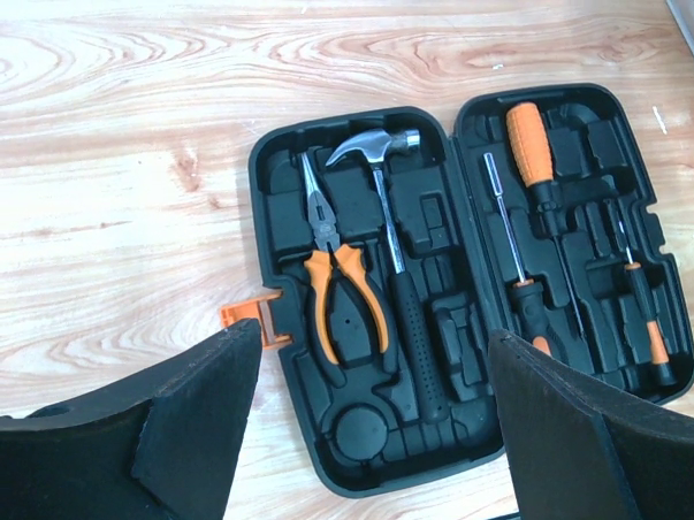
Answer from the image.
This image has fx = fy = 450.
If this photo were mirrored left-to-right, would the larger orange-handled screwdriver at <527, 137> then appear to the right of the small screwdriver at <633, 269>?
Yes.

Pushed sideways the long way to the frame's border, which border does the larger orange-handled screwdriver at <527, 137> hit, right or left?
Left.

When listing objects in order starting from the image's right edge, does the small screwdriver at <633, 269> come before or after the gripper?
Before.

